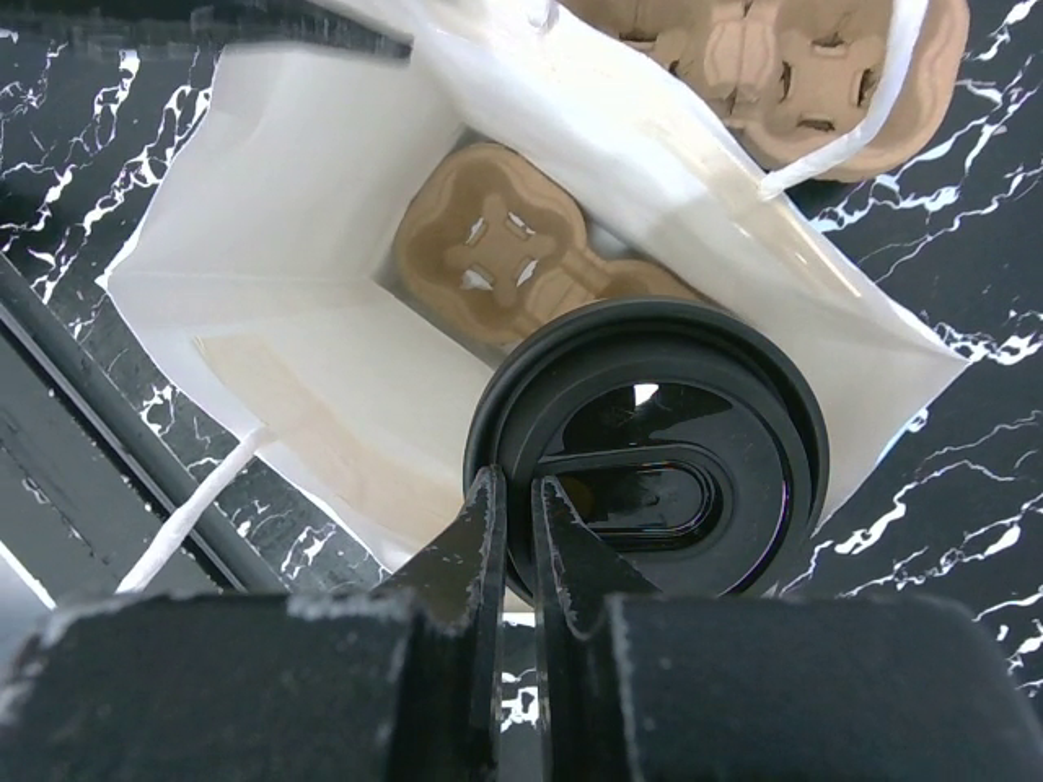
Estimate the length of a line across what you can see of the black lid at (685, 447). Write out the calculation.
Actual size ≈ 8.4 cm
Endpoints: (468, 447), (827, 447)
Apparent size = 827 - 468 = 359 px
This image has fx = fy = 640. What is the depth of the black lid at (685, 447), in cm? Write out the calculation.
Depth = focal length · actual size / apparent size = 640 · 8.4 / 359 = 15.0 cm
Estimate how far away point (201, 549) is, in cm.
49.3
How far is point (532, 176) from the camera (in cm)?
37.4
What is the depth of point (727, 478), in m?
0.144
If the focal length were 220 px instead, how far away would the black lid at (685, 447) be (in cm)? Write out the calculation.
Depth = focal length · actual size / apparent size = 220 · 8.4 / 359 = 5.1 cm
